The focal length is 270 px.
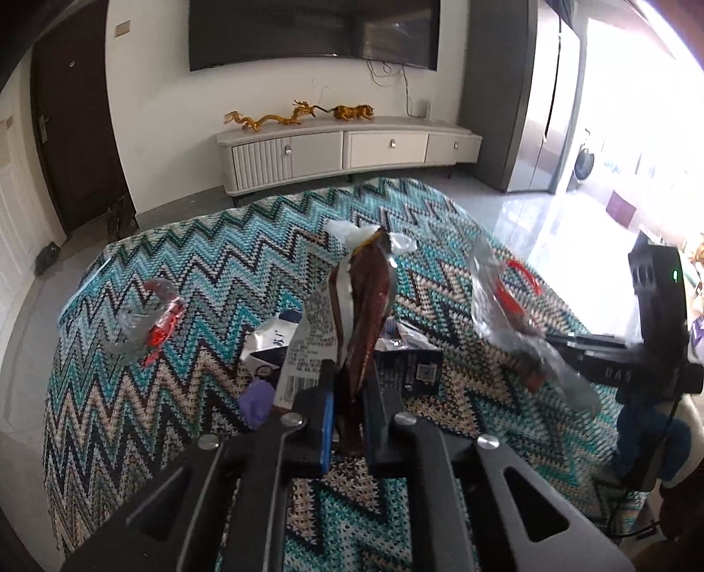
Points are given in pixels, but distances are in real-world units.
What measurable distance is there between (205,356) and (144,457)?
102mm

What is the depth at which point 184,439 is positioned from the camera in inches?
5.73

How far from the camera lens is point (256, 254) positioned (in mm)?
292

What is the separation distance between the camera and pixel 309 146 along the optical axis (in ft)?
4.00

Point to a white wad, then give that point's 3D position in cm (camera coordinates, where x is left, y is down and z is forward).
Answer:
(357, 233), at (-0.9, -6.6, 27.9)

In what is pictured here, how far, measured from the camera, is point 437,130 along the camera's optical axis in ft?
4.87

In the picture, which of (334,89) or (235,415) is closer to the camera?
(235,415)

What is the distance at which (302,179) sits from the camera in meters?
1.33

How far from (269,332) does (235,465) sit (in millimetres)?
130

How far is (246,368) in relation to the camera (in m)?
0.19

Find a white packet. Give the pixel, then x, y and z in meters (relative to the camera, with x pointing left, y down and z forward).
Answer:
(272, 338), at (0.053, 0.029, 0.183)

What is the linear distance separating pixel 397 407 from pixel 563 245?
6.133 ft

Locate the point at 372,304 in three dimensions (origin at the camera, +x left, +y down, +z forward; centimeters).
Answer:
(-0.9, 0.3, 10.2)

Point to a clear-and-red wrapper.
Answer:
(153,316)

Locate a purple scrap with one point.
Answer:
(257,396)

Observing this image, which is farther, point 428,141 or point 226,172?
point 428,141

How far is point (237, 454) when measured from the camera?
2.53 inches

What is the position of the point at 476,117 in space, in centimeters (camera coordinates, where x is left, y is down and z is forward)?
(-101.4, -142.4, 162.0)

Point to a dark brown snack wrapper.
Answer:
[365,316]

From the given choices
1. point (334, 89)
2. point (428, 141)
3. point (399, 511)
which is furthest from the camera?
point (428, 141)

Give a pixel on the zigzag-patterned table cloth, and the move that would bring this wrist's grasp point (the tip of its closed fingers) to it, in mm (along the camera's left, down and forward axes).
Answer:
[211, 282], offset (143, -50, 127)

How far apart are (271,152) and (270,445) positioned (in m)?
1.36

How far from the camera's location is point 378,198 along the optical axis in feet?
1.30
